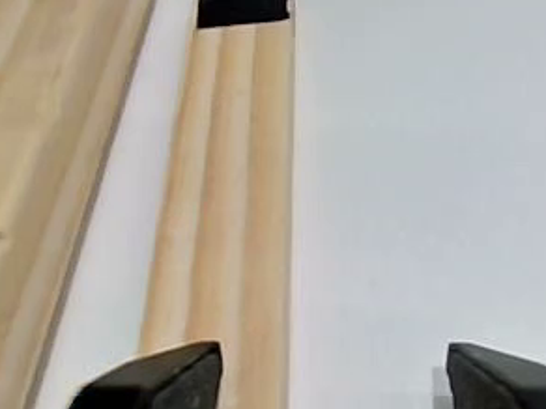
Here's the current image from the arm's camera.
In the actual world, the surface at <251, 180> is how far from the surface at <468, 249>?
~5.2 cm

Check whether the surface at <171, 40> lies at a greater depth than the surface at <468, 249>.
Yes

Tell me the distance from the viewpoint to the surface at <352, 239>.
~12.9 cm

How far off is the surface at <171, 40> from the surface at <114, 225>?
~7.1 cm

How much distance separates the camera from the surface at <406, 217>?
~12.9 cm

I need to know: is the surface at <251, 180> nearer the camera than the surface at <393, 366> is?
No

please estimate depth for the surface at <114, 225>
~14.7 cm

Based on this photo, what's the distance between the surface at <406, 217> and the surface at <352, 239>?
~1.4 cm

